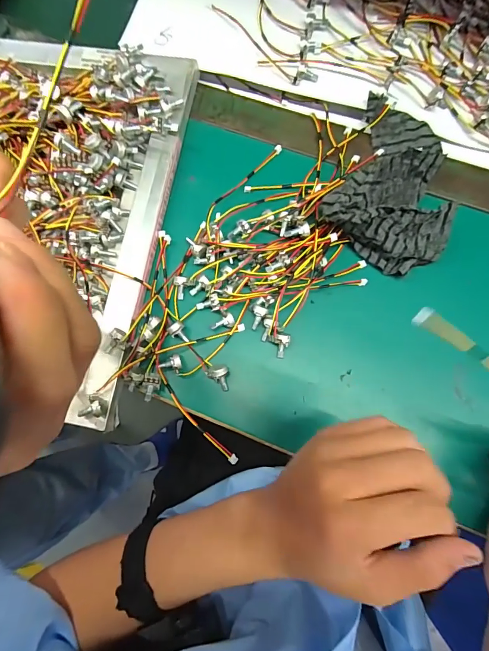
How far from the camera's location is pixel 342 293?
0.37m

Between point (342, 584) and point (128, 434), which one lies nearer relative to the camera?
point (342, 584)

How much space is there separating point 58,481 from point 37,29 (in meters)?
0.70

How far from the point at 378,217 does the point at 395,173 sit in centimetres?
5.0

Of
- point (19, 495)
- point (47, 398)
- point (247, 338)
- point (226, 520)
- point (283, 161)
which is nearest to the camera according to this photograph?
point (47, 398)

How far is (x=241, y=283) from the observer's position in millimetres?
359

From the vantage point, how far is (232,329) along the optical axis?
36.6cm

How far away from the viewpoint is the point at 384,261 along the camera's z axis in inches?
14.47

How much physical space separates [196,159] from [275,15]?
20.0cm

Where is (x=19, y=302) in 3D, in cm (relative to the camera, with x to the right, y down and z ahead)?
(-5.7, -0.6, 9.3)

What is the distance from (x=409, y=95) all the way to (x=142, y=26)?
0.33 meters

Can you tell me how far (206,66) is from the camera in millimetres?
433

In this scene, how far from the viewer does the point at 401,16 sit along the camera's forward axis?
408 millimetres

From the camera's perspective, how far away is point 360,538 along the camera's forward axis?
0.19 m

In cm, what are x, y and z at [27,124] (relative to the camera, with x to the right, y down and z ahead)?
(-23.3, -21.6, 39.1)

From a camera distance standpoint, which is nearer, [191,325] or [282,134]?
[191,325]

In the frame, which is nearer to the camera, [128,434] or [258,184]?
[258,184]

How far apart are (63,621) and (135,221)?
1.124 ft

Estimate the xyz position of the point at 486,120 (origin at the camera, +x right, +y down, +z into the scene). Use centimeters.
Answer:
(27.1, -22.9, 40.6)

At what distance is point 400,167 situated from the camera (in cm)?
34.6

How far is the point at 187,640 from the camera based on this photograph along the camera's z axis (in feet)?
0.85

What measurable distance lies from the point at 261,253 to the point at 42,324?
289 mm

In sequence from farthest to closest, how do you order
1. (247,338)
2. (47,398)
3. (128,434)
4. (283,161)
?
(128,434) > (283,161) > (247,338) > (47,398)
